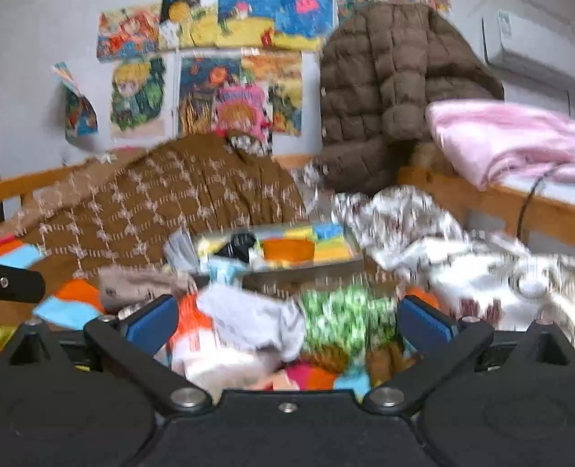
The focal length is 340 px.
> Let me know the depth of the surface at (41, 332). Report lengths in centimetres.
It's 7.0 centimetres away.
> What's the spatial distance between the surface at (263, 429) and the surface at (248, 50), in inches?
They're about 65.8 inches apart.
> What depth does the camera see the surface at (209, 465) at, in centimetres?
The surface at (209, 465) sits about 4.2 centimetres away.
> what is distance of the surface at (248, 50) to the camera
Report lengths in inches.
56.7 inches or so.
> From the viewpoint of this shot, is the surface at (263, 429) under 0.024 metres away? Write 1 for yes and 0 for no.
0
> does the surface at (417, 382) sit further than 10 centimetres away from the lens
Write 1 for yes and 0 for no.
0
